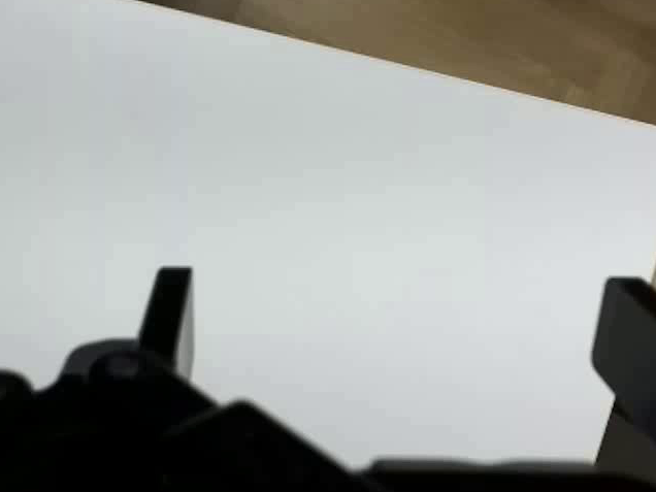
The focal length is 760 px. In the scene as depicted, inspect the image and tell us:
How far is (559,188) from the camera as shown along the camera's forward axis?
0.540m

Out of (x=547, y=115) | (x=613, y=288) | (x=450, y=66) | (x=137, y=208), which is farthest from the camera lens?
(x=450, y=66)

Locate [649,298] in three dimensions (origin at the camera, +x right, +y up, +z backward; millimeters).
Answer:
(60, -10, -150)

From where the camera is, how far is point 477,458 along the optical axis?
1.892 feet

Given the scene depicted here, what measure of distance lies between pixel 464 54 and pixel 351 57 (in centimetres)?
89.6

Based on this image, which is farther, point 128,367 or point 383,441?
point 383,441

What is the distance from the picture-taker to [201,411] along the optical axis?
0.326 ft

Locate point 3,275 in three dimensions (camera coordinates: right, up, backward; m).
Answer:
(-0.189, -0.018, -0.426)

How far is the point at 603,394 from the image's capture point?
0.601m

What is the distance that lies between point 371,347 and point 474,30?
3.025 feet

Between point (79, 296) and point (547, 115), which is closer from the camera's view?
point (79, 296)

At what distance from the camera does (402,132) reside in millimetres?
488

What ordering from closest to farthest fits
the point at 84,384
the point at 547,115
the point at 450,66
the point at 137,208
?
the point at 84,384, the point at 137,208, the point at 547,115, the point at 450,66

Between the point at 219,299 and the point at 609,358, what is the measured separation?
1.106ft

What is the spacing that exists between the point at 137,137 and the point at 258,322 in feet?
0.467

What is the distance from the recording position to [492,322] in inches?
21.63

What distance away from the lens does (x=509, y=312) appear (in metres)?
0.552

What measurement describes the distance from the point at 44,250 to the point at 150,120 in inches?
3.86

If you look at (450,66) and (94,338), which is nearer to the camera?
(94,338)

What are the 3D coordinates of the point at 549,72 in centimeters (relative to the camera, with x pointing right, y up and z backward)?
(38.9, 30.9, -137.3)

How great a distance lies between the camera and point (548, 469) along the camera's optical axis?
0.336ft

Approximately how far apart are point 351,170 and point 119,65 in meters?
0.158

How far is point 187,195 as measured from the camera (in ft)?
1.478
